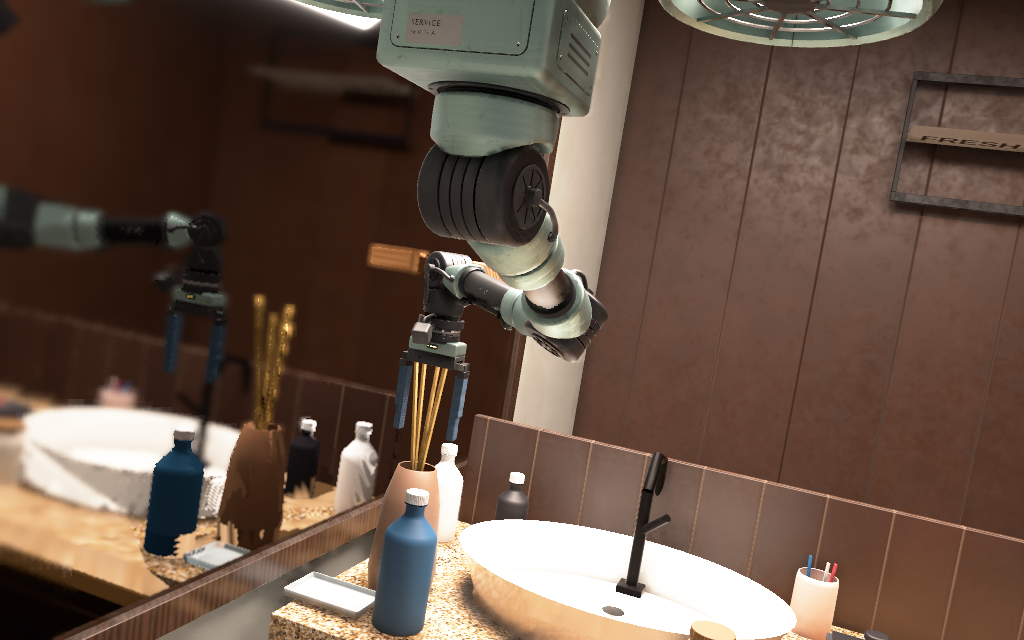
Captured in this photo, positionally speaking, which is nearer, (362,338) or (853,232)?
(362,338)

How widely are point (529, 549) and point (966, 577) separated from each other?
81.4 centimetres

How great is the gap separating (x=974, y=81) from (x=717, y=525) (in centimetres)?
195.6

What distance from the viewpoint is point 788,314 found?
3049 mm

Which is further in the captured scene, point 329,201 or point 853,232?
point 853,232

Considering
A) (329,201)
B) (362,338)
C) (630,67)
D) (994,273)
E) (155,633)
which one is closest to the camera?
(155,633)

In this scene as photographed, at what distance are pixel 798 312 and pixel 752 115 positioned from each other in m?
0.746

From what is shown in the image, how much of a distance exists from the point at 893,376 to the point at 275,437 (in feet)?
7.725

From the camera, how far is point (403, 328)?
1.676m

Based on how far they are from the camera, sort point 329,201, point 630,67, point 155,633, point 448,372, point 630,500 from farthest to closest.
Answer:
point 630,67 → point 448,372 → point 630,500 → point 329,201 → point 155,633

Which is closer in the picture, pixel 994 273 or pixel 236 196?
pixel 236 196

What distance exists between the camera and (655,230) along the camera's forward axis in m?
3.209

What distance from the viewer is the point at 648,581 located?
1.625 meters

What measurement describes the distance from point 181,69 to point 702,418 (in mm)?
2521

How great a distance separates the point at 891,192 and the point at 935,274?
32.7 cm

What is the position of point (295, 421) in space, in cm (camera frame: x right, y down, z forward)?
(-35.5, 16.7, 136.9)

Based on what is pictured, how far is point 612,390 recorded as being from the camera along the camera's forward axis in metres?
3.276

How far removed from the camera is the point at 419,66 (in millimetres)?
684

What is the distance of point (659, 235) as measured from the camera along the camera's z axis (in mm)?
3204

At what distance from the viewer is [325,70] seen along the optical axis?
1.277 m

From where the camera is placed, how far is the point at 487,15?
0.657m

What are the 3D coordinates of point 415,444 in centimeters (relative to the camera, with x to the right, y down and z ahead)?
(-16.8, 21.7, 145.4)

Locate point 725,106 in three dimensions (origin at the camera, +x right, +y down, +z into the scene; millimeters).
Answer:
(797, -797, 3113)
